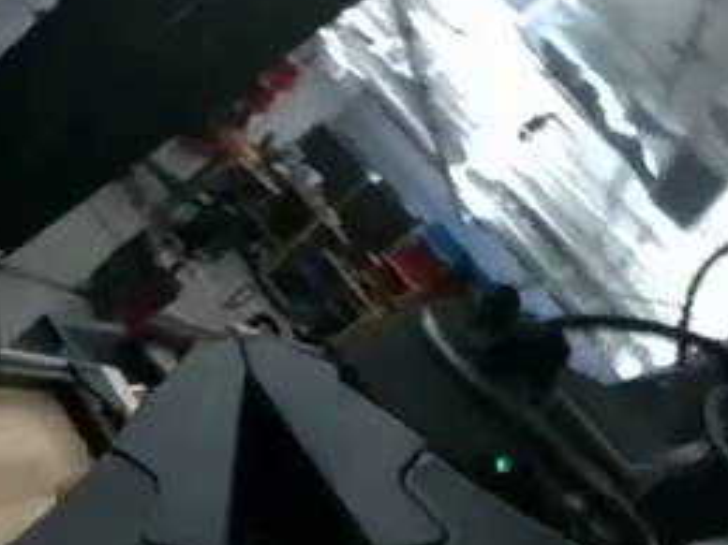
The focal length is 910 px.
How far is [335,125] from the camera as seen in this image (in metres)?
4.667

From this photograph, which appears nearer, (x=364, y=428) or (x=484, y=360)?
(x=364, y=428)

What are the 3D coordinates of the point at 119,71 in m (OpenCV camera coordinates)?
(-0.781, -0.645, 2.812)

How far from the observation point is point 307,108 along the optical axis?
183.03 inches

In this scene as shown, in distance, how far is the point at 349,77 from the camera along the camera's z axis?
4647 mm

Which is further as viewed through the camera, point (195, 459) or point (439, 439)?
point (439, 439)

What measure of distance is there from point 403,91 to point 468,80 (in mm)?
313

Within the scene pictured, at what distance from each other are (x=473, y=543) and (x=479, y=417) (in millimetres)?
242

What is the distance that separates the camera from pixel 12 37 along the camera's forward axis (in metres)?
2.338

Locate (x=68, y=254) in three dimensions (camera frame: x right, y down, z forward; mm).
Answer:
(-1236, -73, 3680)

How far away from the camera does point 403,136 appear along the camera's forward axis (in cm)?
469.8

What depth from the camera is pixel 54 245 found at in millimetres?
3602

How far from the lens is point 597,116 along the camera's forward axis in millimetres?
4540

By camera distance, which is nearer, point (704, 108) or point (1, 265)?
point (1, 265)

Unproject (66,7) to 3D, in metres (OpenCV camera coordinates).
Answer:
(-0.955, -0.860, 2.783)

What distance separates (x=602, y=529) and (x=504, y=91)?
4.434 metres

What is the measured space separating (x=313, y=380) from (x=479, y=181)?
4697 millimetres

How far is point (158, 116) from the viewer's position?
288.0 cm

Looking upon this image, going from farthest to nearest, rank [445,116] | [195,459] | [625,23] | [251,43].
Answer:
[445,116] → [625,23] → [251,43] → [195,459]

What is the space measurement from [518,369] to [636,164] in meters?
4.491

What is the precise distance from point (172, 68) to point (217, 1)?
0.838 feet

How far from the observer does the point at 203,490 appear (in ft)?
0.220

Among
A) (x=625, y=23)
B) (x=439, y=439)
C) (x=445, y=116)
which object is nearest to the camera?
(x=439, y=439)
